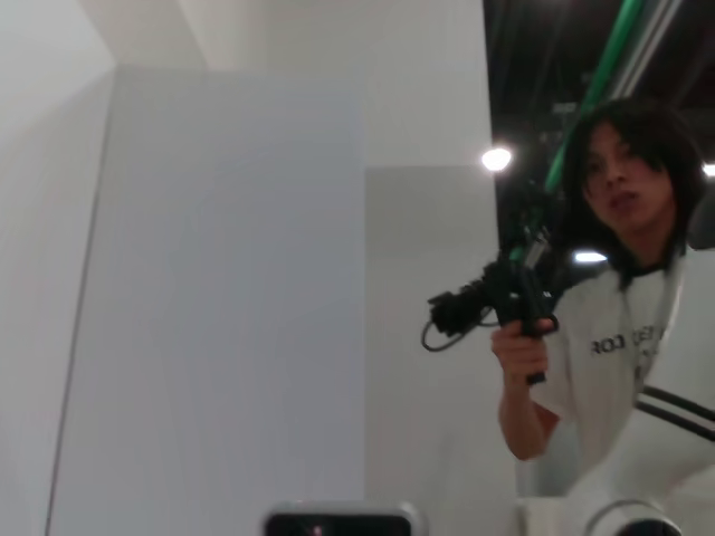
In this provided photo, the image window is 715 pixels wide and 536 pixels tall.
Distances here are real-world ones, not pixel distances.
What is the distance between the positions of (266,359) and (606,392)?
0.622 metres

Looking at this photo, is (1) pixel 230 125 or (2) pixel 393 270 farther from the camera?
(2) pixel 393 270

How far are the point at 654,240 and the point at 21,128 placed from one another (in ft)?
3.139

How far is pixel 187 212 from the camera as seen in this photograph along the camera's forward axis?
974mm

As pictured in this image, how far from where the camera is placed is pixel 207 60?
1630 millimetres

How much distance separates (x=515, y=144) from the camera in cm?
495.4

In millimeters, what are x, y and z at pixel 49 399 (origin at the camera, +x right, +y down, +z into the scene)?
(-362, 154, 829)

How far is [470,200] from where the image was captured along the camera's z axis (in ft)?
6.544

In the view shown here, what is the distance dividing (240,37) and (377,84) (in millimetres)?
467

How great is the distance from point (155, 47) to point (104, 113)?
1.221ft

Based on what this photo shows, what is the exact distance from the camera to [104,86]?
1.011 meters

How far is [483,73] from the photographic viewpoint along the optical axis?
2.153m

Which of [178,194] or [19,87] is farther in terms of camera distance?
[178,194]

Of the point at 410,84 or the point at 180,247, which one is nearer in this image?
the point at 180,247

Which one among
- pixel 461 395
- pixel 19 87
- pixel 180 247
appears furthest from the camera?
pixel 461 395

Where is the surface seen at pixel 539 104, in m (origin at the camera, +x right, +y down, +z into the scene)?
(1.364, -1.209, 4.946)

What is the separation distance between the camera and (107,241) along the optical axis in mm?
950

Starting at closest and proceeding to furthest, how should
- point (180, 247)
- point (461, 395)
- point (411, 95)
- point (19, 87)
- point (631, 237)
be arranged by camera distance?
1. point (19, 87)
2. point (180, 247)
3. point (631, 237)
4. point (461, 395)
5. point (411, 95)

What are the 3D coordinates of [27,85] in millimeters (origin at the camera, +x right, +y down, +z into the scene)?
(-376, -217, 801)

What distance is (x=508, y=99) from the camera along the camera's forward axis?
499.4 cm

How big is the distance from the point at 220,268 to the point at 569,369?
2.165 feet

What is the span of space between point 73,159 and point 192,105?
21.5 cm

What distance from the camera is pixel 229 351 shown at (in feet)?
2.943
